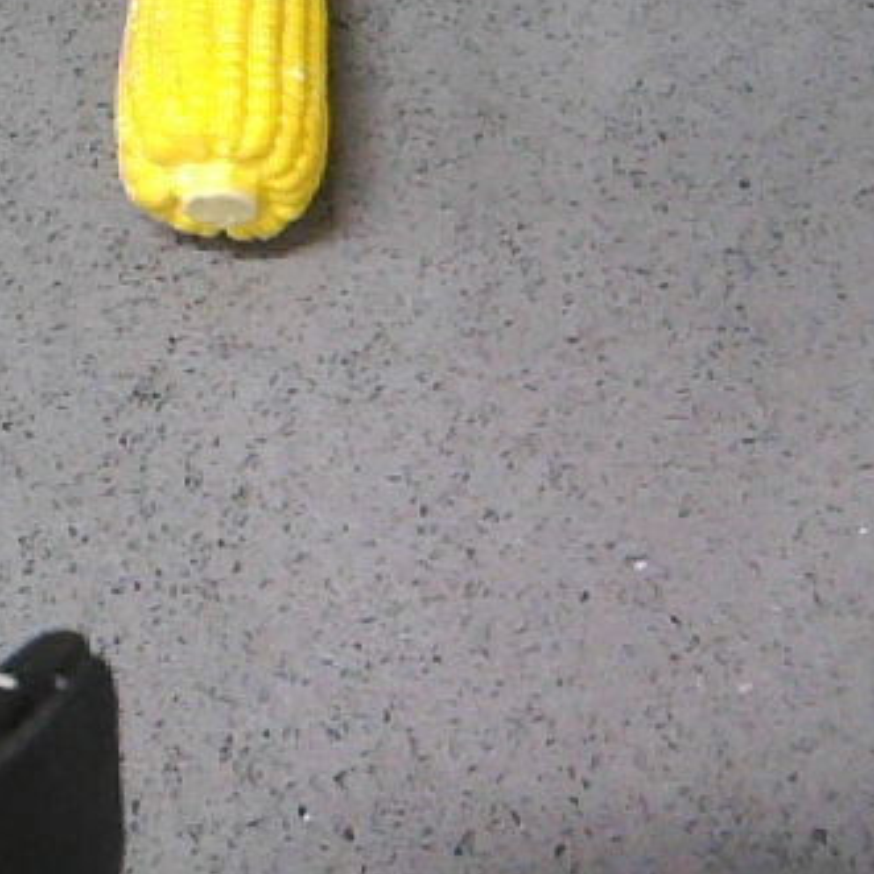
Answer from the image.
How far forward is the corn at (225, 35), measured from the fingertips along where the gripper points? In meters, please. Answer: 0.223
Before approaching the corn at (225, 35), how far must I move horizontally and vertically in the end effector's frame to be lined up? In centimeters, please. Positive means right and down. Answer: (-6.8, -3.4)
